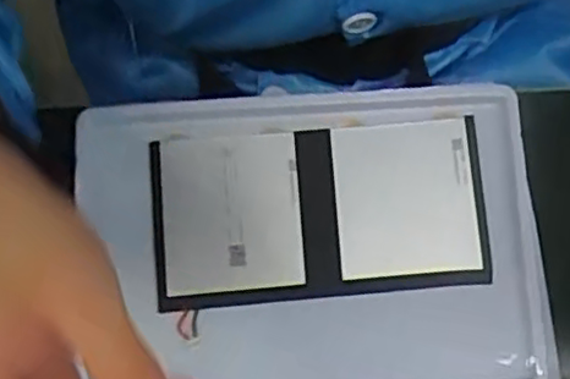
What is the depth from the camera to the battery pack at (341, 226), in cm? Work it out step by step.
Edges: (153, 241), (484, 213)
Actual span across the line of sight: about 17.7 cm
Span in the image = sqrt((484 - 153)^2 + (241 - 213)^2) = 332 px
Focal length: about 790 px
Distance from the camera = focal length * actual span / span in the image = 790 * 17.7 / 332 = 42.1 cm
